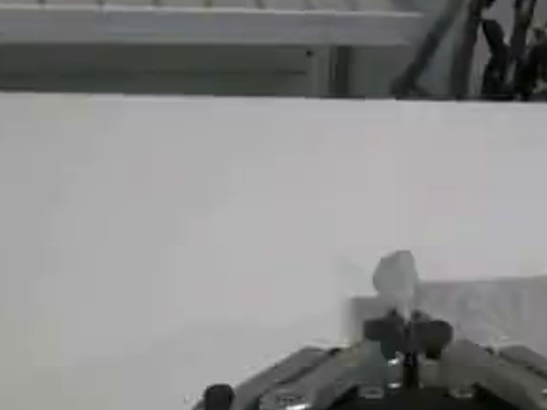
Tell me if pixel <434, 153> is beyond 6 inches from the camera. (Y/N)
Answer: Y
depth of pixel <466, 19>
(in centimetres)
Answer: 63.9
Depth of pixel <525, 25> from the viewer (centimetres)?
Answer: 85.2
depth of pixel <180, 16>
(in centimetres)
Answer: 69.9
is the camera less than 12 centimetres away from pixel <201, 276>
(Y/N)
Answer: N
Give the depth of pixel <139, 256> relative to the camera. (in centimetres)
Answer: 26.9
